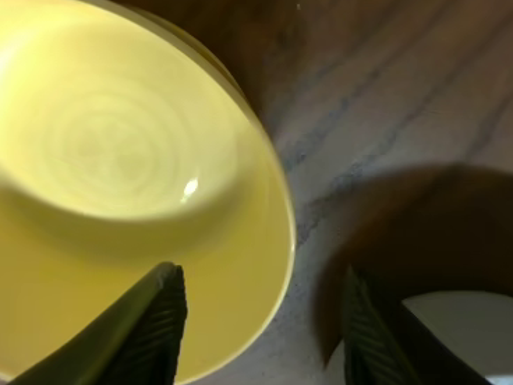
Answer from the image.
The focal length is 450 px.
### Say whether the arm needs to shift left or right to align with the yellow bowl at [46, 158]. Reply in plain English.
Looks like left.

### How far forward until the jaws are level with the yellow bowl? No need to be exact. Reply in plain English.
It's 62 mm.

